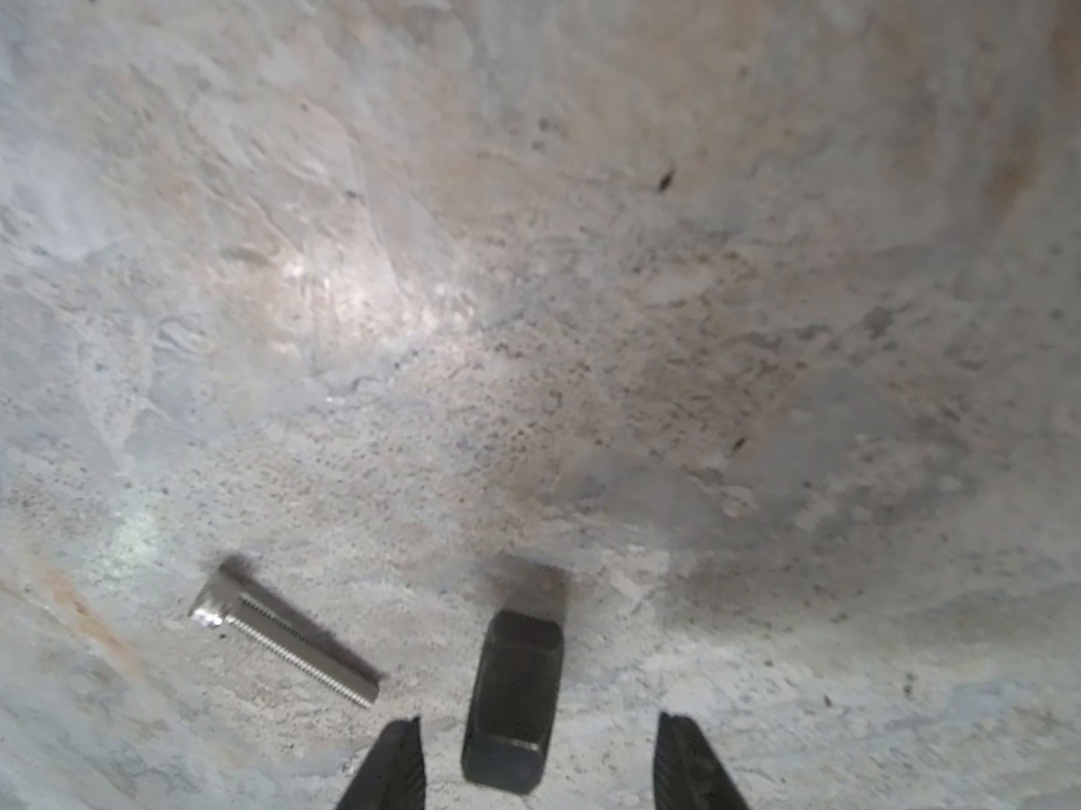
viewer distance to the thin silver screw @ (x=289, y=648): 116 millimetres
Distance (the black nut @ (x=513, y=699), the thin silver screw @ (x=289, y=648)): 42 millimetres
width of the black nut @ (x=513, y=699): 12 millimetres
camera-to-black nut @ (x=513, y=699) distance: 99 millimetres
